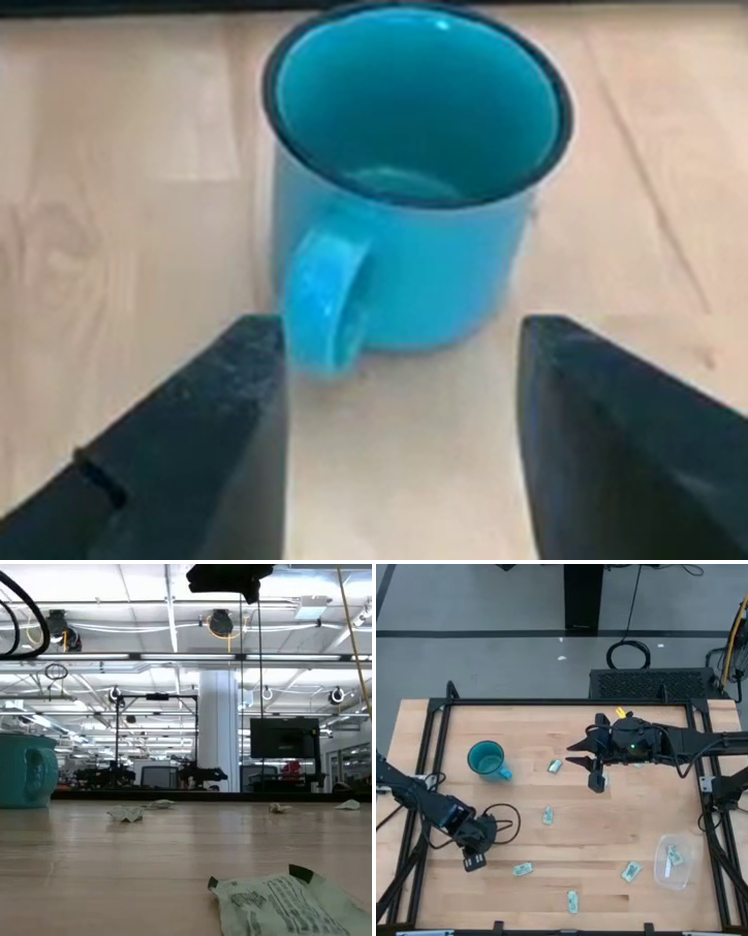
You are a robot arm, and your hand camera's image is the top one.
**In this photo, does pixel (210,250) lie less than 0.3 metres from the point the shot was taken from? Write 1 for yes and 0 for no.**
0

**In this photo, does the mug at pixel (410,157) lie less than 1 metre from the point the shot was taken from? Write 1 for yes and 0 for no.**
1

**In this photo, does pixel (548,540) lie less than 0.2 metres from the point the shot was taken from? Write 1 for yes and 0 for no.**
1

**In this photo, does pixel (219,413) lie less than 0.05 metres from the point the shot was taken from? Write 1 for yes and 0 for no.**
0

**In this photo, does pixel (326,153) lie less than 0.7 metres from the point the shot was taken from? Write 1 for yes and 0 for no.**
1

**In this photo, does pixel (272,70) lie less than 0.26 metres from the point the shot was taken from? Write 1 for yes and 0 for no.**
0

